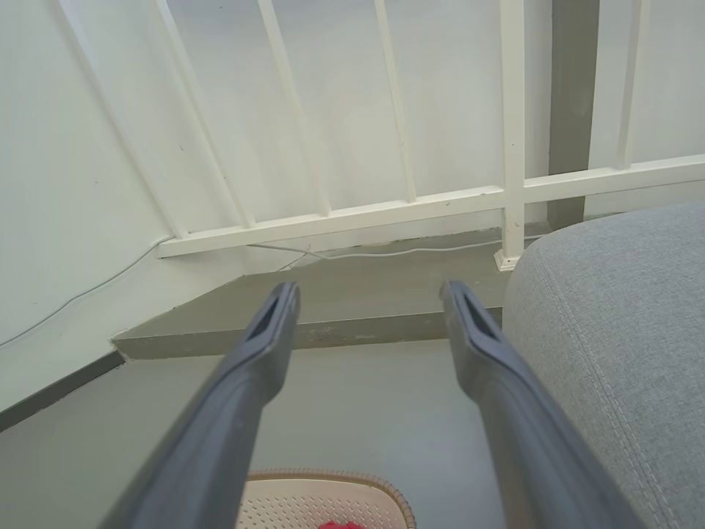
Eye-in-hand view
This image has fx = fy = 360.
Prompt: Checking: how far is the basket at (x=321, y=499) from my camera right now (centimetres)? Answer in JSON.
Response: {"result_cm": 43.3}

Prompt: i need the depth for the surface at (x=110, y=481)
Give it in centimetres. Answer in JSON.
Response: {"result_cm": 64.6}

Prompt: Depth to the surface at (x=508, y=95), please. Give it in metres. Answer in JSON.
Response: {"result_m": 0.618}

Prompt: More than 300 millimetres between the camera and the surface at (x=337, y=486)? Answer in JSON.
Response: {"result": true}

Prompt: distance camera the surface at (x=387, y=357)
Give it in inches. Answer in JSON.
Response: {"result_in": 29.2}

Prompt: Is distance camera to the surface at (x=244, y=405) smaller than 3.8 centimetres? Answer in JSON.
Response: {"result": false}

